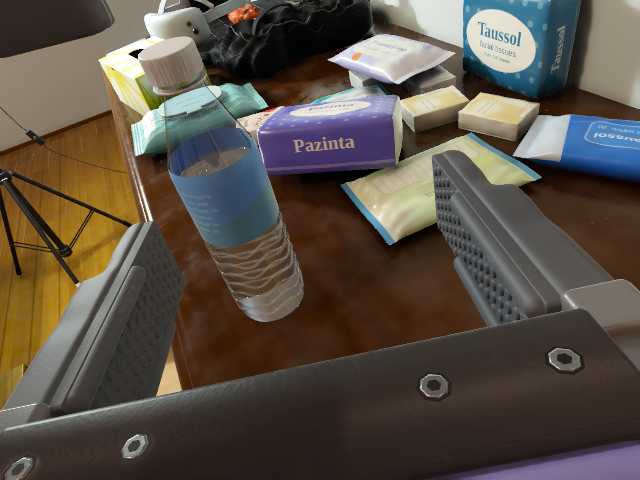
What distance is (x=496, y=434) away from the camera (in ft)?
0.172

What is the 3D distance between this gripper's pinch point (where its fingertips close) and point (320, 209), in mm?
326

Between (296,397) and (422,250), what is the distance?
1.162ft

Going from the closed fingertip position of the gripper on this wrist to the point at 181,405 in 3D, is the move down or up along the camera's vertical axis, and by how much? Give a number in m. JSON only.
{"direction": "down", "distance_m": 0.032}

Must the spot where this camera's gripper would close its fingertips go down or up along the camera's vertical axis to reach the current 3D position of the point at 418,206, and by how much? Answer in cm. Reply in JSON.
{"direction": "up", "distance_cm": 2.6}

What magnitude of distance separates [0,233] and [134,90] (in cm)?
161.8

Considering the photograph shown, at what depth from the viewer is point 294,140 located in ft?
1.550

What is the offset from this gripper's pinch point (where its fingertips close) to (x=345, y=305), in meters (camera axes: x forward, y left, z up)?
(0.222, -0.029, -0.063)

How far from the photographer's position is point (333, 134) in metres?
0.459

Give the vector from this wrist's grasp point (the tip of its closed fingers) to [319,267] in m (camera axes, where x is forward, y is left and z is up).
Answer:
(0.261, -0.006, -0.033)

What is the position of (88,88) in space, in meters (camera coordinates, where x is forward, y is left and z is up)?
(2.540, 1.354, 0.886)

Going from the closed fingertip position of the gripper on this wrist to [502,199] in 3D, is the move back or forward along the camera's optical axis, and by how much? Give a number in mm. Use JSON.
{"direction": "back", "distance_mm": 43}

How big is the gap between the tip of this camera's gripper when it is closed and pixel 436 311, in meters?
0.232

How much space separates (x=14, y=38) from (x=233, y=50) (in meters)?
0.739

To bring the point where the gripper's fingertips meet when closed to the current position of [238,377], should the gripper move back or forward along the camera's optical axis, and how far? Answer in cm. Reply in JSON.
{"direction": "forward", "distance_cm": 19.1}

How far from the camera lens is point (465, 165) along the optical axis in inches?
5.12

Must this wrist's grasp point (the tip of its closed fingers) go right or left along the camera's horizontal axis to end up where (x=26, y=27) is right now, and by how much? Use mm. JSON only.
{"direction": "left", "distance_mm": 59}

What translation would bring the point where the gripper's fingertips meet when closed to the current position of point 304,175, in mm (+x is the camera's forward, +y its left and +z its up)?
(380, 12, 73)

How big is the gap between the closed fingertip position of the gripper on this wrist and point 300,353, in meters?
0.219

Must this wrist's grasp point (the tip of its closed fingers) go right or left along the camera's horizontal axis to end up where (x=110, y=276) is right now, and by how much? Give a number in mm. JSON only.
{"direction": "left", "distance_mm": 52}
